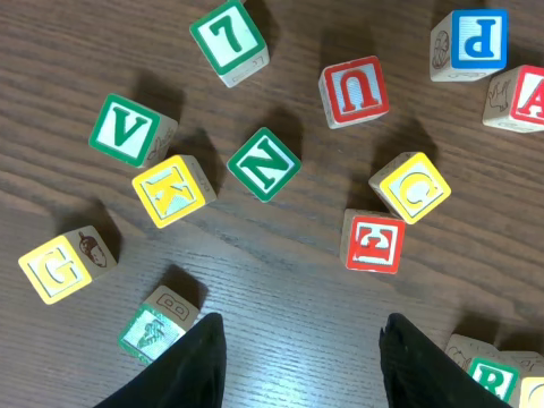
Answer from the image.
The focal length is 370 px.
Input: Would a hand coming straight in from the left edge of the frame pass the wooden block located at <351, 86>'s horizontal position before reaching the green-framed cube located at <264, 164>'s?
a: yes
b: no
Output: b
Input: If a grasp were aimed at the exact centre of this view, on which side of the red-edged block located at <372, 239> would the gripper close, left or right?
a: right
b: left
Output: b
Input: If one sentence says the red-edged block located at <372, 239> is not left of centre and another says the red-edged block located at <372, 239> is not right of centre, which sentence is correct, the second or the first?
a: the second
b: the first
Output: b
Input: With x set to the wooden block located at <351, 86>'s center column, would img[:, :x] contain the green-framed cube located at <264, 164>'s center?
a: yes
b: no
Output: a
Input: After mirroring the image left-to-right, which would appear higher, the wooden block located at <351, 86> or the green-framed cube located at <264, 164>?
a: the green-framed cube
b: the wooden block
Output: b
